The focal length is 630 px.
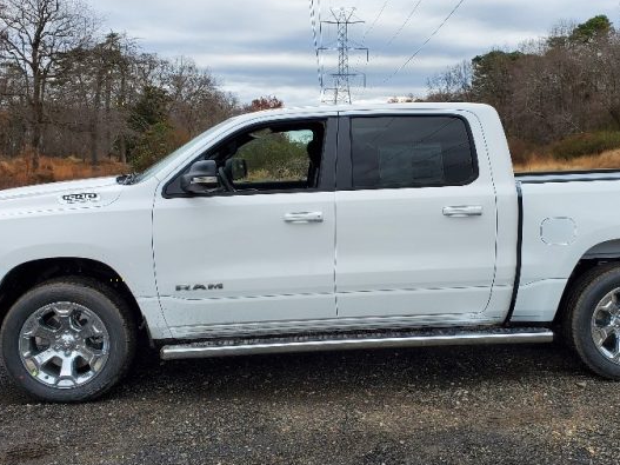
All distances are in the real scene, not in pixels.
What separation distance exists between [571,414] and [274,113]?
2837mm

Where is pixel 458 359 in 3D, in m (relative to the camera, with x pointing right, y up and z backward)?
(1.21, -1.04, -5.11)

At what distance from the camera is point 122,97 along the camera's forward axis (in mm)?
47336

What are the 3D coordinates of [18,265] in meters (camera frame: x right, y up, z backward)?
(-1.92, -0.22, -4.29)

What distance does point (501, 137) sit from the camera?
14.7ft

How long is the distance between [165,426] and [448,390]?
193 cm

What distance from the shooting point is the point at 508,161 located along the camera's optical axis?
14.5ft

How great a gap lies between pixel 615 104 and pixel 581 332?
51878 mm

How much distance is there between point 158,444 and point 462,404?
1.95 m

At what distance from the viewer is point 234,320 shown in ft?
14.4

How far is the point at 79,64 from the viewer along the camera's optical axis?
37.4 meters

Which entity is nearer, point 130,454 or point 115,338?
point 130,454

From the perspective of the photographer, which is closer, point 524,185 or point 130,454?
point 130,454

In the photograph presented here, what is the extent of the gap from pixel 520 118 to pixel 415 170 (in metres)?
54.6

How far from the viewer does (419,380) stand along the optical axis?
183 inches

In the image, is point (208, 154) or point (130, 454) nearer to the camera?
point (130, 454)

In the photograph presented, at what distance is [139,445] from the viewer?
149 inches

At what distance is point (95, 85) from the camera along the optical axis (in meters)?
40.7

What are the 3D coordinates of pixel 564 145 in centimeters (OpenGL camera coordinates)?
(1933, 662, -4694)

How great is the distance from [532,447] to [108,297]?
2854 millimetres

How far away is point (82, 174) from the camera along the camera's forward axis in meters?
33.5
